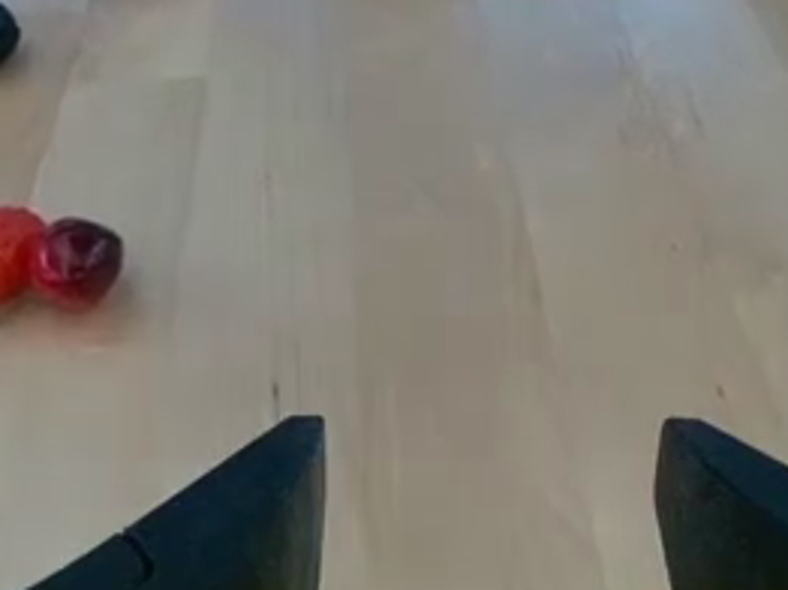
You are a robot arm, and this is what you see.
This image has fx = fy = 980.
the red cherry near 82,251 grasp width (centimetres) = 2
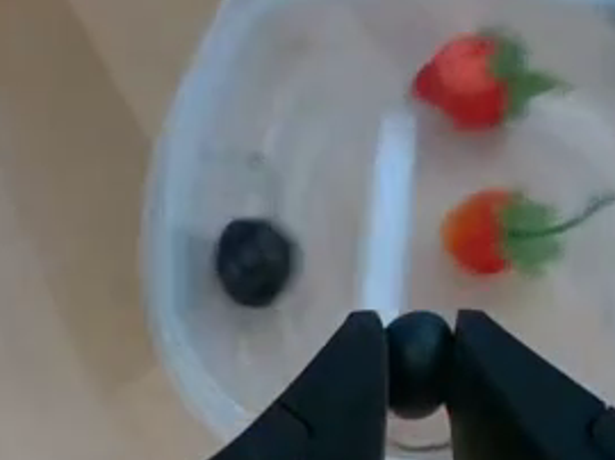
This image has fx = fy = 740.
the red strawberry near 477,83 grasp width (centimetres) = 3
